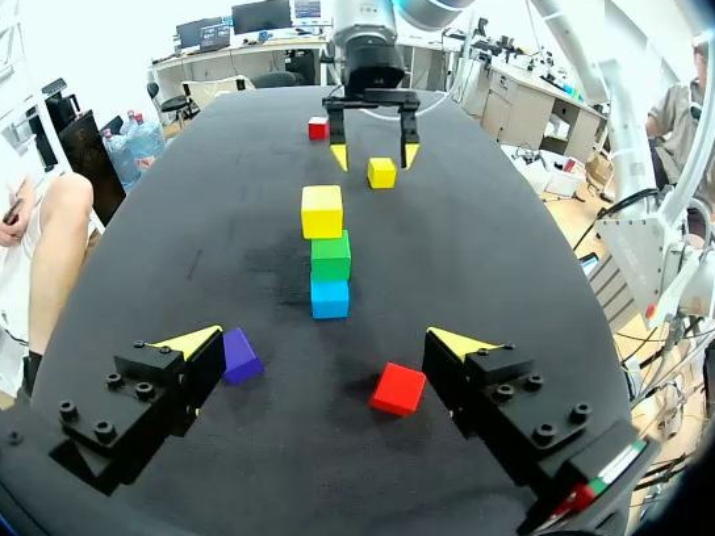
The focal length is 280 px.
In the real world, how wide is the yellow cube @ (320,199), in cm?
3.0 cm
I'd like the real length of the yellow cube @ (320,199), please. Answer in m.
0.042 m
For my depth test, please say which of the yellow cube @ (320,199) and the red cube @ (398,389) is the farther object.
the yellow cube
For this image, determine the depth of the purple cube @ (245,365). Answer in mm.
182 mm
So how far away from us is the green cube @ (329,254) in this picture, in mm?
211 mm
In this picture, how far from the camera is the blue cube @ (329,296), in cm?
21.7 cm
